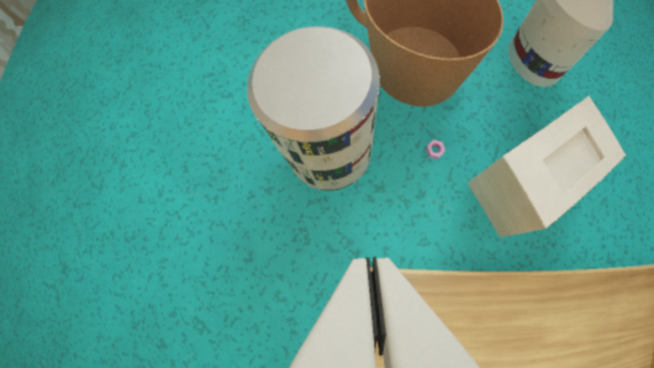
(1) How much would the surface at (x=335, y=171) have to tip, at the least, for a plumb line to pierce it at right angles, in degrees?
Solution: 90
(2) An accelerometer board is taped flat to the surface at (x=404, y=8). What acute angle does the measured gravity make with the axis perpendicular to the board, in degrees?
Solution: 84
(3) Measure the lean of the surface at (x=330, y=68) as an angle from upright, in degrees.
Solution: 90
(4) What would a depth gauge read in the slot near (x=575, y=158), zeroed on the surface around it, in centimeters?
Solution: 0.5
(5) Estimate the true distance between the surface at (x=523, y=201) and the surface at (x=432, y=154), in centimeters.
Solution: 8.9
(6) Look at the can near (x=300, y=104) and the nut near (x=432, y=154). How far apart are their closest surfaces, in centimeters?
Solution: 4.6
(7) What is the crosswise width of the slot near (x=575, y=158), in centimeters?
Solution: 2.6
